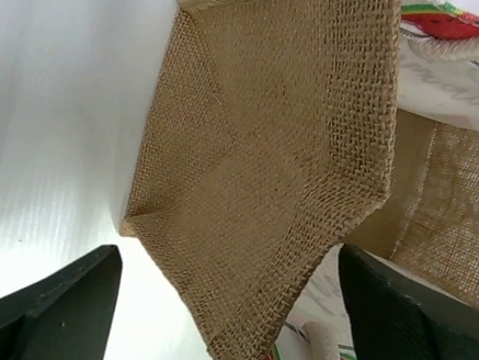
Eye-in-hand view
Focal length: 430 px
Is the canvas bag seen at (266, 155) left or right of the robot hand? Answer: right
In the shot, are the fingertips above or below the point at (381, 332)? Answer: above
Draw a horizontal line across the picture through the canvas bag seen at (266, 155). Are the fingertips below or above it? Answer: below
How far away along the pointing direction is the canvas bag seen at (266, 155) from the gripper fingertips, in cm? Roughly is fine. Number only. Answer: 4
